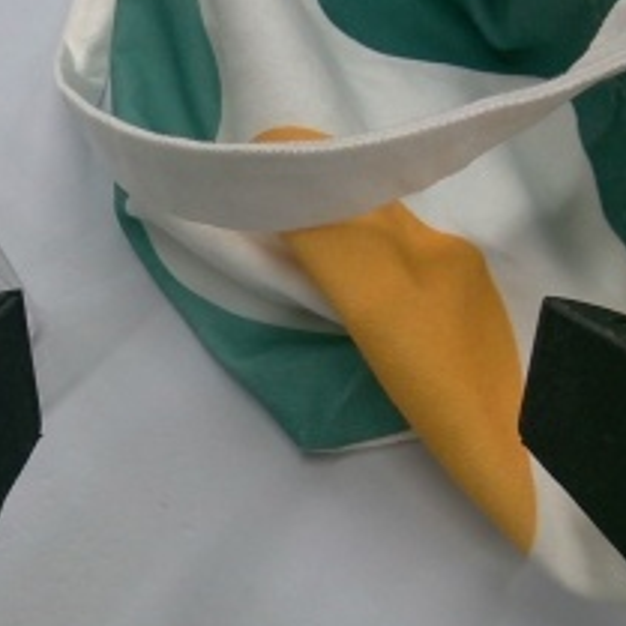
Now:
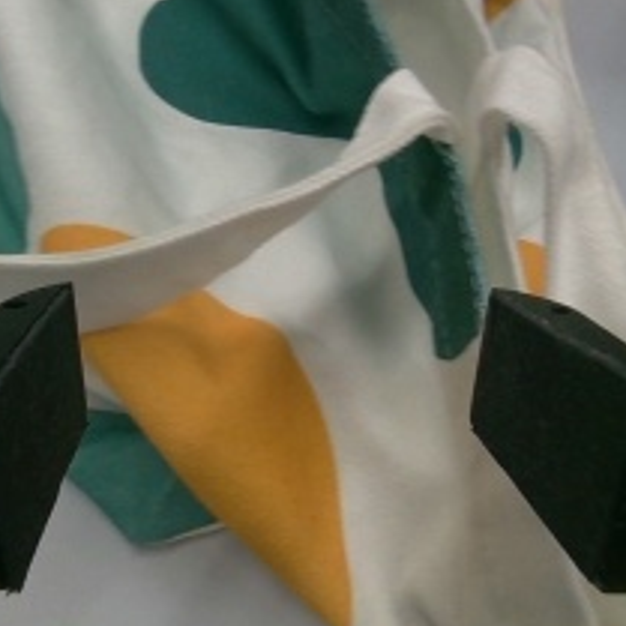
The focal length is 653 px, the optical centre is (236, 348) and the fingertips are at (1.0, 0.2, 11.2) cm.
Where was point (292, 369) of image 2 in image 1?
[487, 286]
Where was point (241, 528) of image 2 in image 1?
[431, 432]
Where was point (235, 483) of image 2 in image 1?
[433, 384]
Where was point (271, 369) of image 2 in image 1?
[468, 283]
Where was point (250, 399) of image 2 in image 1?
[450, 307]
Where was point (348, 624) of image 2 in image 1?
[531, 537]
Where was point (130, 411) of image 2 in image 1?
[335, 309]
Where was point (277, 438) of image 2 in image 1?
[472, 348]
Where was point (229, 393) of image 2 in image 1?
[432, 299]
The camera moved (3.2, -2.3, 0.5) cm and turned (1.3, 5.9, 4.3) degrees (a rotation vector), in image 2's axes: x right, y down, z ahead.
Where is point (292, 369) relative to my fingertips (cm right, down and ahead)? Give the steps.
Same point in image 1: (487, 286)
Lens distortion: small
With the camera's turn undone = (487, 286) rotated by (-1.3, -5.9, -4.3) degrees = (408, 287)
Shift in x = 408 - 292 = 116 px
Pixels from centre = 408 - 236 = 172 px
Depth = (focal length * move right - pixels from centre * move ahead) / shift = (653 * 3.2 - 172 * 0.5) / 116 = (2089.6 - 86) / 116 = 2003.6 / 116 = 17.3 cm
Right of the camera = (x - centre x) * depth / focal length = (292 - 236) * 17.3 / 653 = 1.5 cm
Down from the camera = (y - centre y) * depth / focal length = (369 - 348) * 17.3 / 653 = 0.6 cm
Offset = (right, down, depth) - fingertips = (1.5, 0.6, 17.3) - (1.0, 0.2, 11.2) = (0.5, 0.4, 6.1) cm
Between the fingers? no
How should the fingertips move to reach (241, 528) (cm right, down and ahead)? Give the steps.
Same point in image 1: (431, 432)
Lens distortion: small
With the camera's turn undone = (431, 432) rotated by (-1.3, -5.9, -4.3) degrees = (366, 433)
Shift in x = 366 - 241 = 125 px
Pixels from centre = 366 - 236 = 130 px
Depth = (focal length * move right - pixels from centre * move ahead) / shift = (653 * 3.2 - 130 * 0.5) / 125 = (2089.6 - 65) / 125 = 2024.6 / 125 = 16.2 cm
Right of the camera = (x - centre x) * depth / focal length = (241 - 236) * 16.2 / 653 = 0.1 cm
Down from the camera = (y - centre y) * depth / focal length = (528 - 348) * 16.2 / 653 = 4.5 cm
Offset = (right, down, depth) - fingertips = (0.1, 4.5, 16.2) - (1.0, 0.2, 11.2) = (-0.9, 4.3, 5.0) cm
Between the fingers? no
